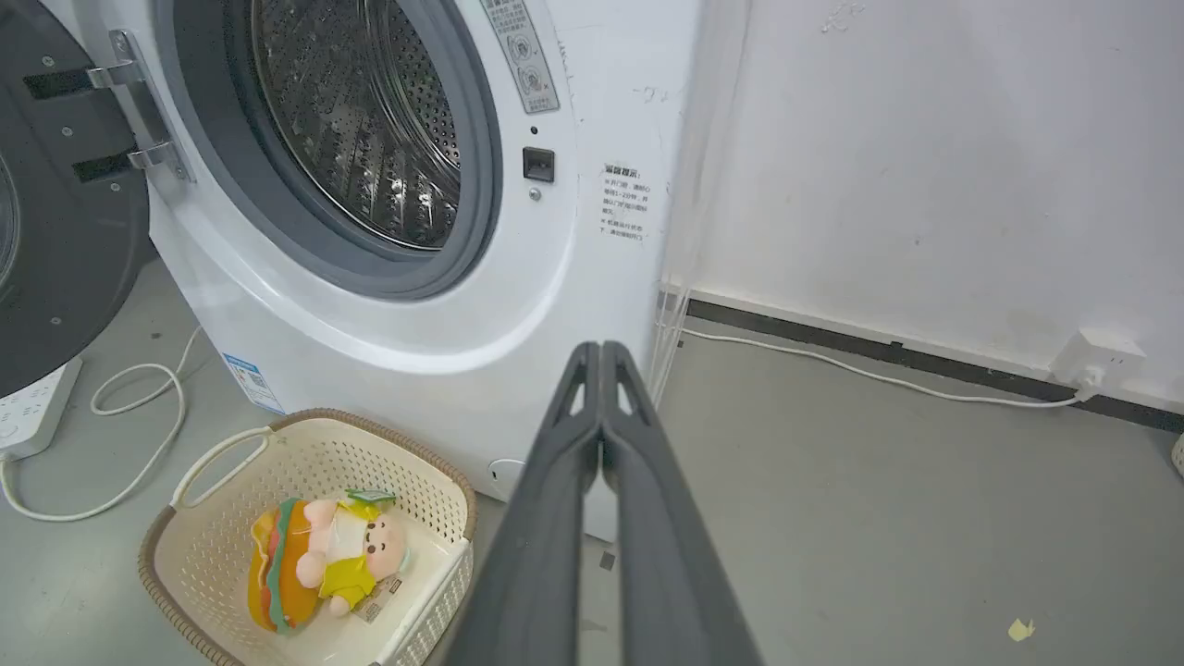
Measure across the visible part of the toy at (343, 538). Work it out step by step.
Real size ≈ 11.9 cm
Opposite edges: (313, 501), (377, 580)
Size in the image = √((377 - 313)² + (580 - 501)²) = 102 px
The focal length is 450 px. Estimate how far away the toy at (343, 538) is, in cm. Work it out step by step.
Distance from the camera = focal length × real size / size in the image = 450 × 11.9 / 102 = 52.5 cm
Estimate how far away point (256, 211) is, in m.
0.455
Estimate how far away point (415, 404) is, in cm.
52.4
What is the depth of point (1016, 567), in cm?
57.2
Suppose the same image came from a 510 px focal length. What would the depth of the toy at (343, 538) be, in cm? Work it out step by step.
Distance from the camera = focal length × real size / size in the image = 510 × 11.9 / 102 = 59.5 cm
